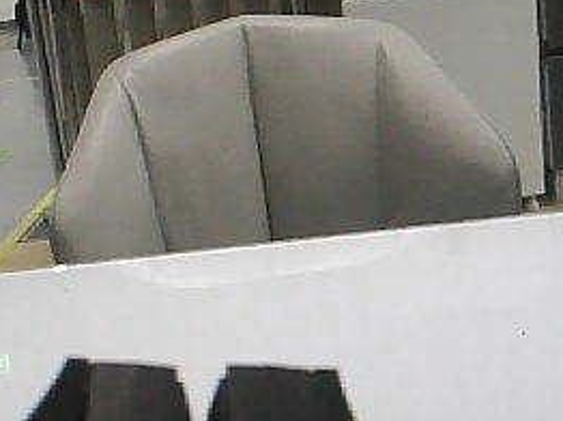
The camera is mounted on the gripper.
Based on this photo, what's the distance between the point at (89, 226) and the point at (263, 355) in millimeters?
approx 425 millimeters
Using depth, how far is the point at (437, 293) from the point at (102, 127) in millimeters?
The distance is about 504 millimeters.
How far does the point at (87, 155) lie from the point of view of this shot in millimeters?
Roughly 1115 millimeters.
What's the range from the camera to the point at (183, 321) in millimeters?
I'd estimate 770 millimeters.
